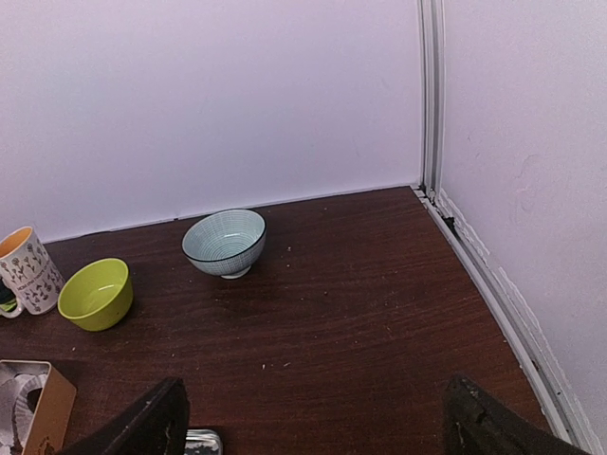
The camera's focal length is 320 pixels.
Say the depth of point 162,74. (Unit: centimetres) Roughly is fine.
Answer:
44 cm
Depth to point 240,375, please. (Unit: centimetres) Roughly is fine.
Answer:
29 cm
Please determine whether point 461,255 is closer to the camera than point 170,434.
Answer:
no
